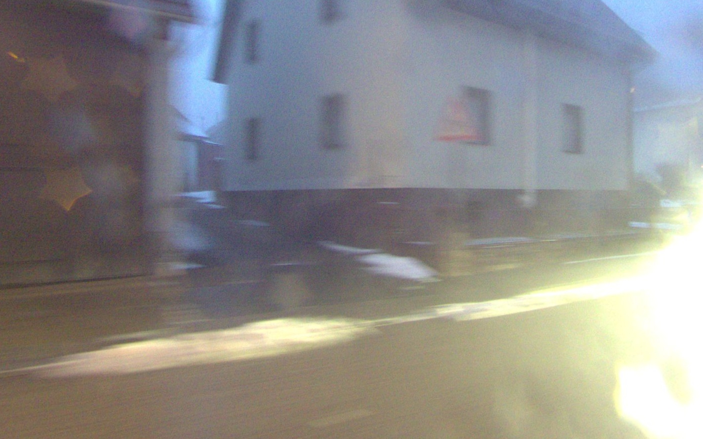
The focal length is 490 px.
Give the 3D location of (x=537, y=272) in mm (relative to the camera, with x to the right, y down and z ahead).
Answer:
(3135, 845, 8422)

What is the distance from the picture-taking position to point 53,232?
22.9 feet

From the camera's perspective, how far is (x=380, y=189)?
10155 millimetres

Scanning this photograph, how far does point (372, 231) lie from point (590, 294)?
14.6 ft

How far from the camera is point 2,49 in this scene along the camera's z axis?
21.1 ft

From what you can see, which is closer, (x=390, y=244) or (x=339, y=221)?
(x=390, y=244)

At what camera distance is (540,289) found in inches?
282

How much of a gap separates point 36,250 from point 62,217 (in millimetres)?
544

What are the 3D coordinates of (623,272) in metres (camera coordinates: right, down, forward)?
(4.58, 0.85, 8.42)

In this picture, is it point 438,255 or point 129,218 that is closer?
point 129,218

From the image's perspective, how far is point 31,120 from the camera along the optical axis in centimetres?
670

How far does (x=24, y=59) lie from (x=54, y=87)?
493 millimetres

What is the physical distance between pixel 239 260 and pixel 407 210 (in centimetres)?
338

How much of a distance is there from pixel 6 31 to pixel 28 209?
7.64ft

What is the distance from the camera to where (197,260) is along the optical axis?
324 inches

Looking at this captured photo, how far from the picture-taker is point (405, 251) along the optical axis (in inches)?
359

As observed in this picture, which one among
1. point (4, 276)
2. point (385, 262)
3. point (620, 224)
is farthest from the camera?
point (620, 224)

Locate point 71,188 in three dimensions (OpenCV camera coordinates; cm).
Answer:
(-404, -43, 706)

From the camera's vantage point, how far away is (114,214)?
7360 millimetres

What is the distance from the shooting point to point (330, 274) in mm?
7837

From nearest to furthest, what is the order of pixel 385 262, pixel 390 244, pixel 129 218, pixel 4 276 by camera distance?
pixel 4 276 → pixel 129 218 → pixel 385 262 → pixel 390 244

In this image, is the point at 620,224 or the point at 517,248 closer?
the point at 517,248

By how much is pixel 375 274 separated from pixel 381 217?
1893 mm
